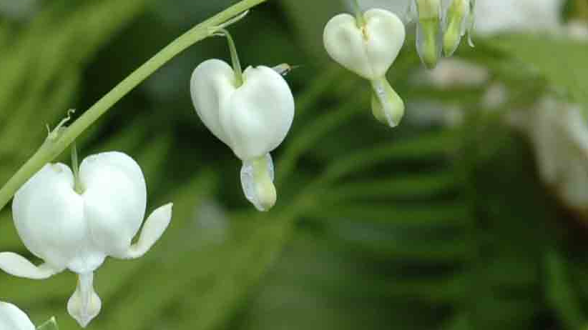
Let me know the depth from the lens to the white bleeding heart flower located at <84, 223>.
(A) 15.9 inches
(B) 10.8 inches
A
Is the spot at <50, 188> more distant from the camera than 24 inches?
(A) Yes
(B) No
B
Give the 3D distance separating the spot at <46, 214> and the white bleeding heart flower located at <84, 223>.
0.3 inches
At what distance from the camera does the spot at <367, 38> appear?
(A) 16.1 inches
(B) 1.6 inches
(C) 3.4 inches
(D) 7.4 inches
A
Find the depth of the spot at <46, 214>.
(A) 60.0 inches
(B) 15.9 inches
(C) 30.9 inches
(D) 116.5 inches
B
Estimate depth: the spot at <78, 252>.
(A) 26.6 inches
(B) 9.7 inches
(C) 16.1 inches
C
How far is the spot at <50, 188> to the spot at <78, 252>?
0.5 inches
